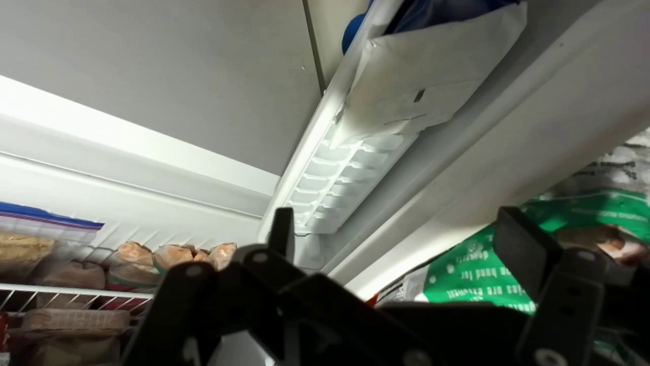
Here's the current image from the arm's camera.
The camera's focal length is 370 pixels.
Measured in 3D, the distance from the bag at x=475, y=267 to the spot at x=372, y=248 is 9.8 cm.
Between the spot at x=372, y=248 and the bag at x=475, y=267, the object deeper in the scene is the spot at x=372, y=248.
Depth-wise, of the spot at x=437, y=49 and the spot at x=262, y=128, the nearer is the spot at x=437, y=49.
